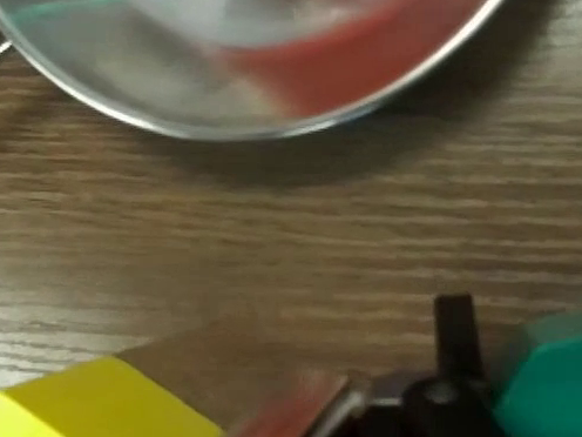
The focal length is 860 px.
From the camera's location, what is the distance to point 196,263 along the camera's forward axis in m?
0.21

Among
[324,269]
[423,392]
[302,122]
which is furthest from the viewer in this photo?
[324,269]

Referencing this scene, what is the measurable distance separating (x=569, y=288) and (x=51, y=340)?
129mm

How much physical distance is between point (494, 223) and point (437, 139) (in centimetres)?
2.3

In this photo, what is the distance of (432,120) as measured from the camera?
0.632 ft

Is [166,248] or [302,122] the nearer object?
[302,122]

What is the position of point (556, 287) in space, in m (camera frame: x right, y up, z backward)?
(0.059, -0.015, -0.184)

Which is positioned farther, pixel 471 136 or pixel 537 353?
pixel 471 136

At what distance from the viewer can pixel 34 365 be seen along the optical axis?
0.23 m

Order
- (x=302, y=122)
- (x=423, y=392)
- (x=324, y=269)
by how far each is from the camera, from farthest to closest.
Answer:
(x=324, y=269), (x=302, y=122), (x=423, y=392)

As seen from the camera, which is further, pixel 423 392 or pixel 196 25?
pixel 196 25

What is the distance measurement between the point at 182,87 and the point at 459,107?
0.06 metres

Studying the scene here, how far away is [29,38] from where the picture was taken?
20.0cm

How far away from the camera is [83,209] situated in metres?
0.22

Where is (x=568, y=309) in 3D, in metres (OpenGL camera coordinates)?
(0.061, -0.020, -0.182)

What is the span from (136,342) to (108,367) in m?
0.01

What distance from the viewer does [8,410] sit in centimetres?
17.9

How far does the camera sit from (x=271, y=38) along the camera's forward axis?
199 millimetres

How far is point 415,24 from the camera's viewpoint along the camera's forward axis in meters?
0.18

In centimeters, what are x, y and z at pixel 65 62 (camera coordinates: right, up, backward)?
(-4.8, 3.3, -19.9)

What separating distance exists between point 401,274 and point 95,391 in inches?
2.85

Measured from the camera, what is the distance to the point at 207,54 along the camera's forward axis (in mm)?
202

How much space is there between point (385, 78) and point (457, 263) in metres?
0.05
